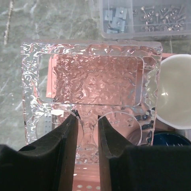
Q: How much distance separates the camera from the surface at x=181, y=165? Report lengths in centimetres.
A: Roughly 3.1 centimetres from the viewpoint.
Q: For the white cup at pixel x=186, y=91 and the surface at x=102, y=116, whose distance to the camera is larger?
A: The white cup at pixel x=186, y=91, by depth.
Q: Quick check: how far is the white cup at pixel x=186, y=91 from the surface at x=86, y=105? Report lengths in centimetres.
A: Around 15.3 centimetres, point to point.
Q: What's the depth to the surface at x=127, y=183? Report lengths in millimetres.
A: About 32 millimetres from the camera.
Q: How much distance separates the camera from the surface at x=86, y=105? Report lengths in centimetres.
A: Depth: 13.7 centimetres.
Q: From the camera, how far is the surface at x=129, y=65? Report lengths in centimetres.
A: Approximately 12.8 centimetres.
